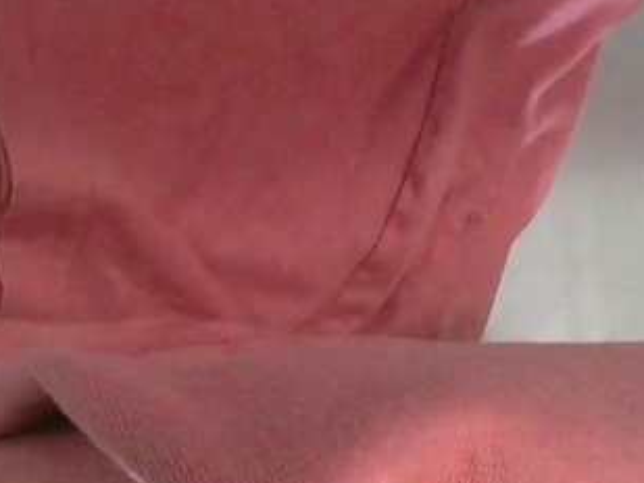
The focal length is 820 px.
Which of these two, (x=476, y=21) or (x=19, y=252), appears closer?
(x=19, y=252)

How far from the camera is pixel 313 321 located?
291mm

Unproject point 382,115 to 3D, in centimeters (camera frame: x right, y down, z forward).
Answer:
(2.2, -4.5, 30.1)

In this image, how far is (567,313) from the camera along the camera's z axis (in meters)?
0.39

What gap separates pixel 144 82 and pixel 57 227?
2.11 inches

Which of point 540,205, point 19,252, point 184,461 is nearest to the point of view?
point 184,461

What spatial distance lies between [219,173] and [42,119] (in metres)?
0.06

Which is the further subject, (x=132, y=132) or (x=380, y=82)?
(x=380, y=82)

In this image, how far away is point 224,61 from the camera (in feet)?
0.87

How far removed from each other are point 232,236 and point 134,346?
0.05 metres

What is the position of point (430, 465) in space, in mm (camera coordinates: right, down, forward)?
(15, 31, 112)

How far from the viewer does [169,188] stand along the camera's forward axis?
261 mm

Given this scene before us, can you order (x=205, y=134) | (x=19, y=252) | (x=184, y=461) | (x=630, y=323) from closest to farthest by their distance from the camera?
(x=184, y=461), (x=19, y=252), (x=205, y=134), (x=630, y=323)

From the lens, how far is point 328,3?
0.28 m

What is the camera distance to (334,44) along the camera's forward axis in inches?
11.35

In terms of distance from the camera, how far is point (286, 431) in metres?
0.10

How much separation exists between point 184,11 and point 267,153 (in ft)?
0.18

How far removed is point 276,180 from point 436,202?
0.07m

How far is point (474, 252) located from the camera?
1.089 ft

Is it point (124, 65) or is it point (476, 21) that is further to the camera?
point (476, 21)

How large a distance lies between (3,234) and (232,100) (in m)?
0.09

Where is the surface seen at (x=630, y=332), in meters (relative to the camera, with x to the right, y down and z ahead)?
(0.156, 0.046, 0.419)

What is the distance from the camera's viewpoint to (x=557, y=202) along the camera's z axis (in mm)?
370
